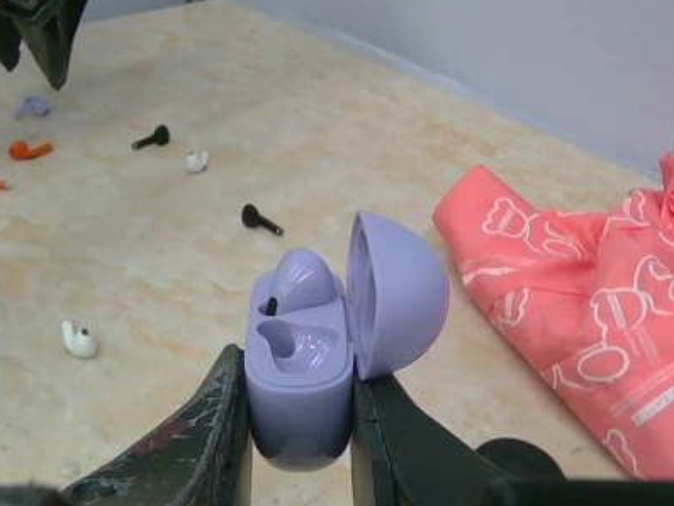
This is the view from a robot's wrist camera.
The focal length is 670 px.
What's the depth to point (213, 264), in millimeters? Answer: roughly 440 millimeters
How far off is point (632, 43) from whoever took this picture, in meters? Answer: roughly 0.590 meters
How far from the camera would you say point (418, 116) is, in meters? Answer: roughly 0.662 meters
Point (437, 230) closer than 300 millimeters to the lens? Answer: nope
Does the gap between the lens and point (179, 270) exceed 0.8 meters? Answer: nope
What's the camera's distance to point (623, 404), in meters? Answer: roughly 0.324 meters
